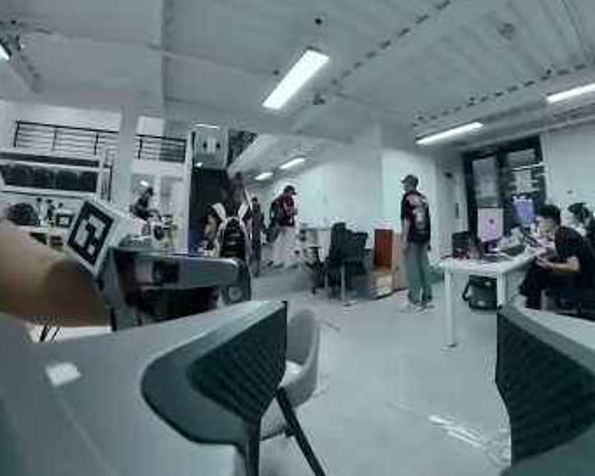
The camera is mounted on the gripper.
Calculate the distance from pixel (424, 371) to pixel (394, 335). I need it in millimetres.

approx 731 millimetres

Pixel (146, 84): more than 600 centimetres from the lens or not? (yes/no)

no

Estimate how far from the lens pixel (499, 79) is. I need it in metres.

It's roughly 2.251 metres from the lens.

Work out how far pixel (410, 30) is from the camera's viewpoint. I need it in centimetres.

174.6 centimetres or so.

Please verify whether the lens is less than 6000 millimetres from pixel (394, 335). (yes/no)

yes

